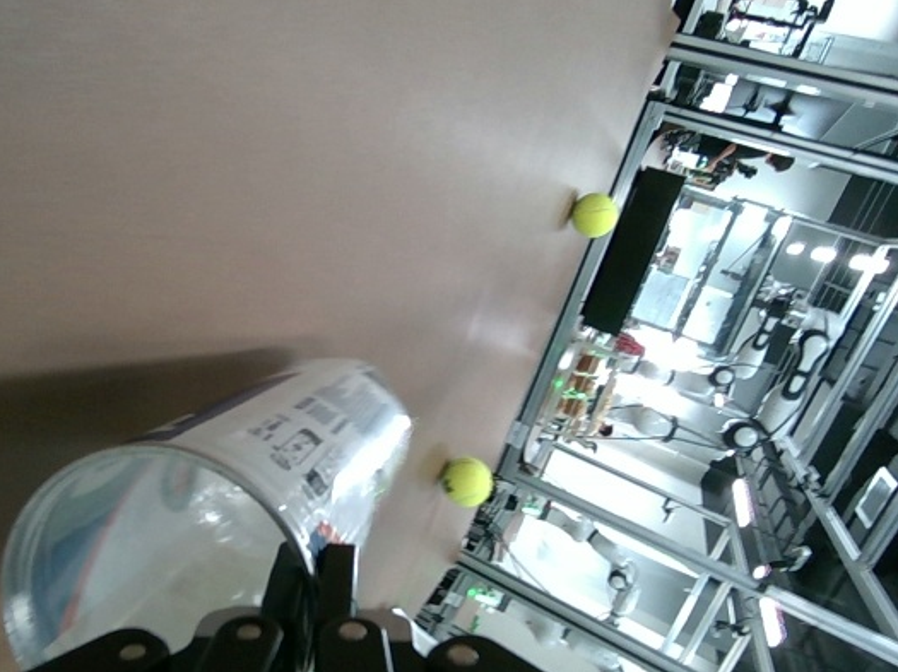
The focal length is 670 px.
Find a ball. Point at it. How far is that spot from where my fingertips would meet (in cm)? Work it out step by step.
Where the fingertips would meet: at (316, 606), depth ≈ 16.4 cm
Ball: at (594, 216), depth ≈ 100.9 cm
Ahead = object depth - fingertip depth = 100.9 - 16.4 = 84.5 cm
Right of the fingertips ≈ 37.2 cm
Down from the fingertips ≈ -27.6 cm
Total distance = √(ahead² + right² + down²) = √(84.5² + 37.2² + (-27.6)²) = 96.4 cm
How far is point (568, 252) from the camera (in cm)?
120.0
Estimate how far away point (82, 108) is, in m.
0.17
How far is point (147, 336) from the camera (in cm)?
22.8
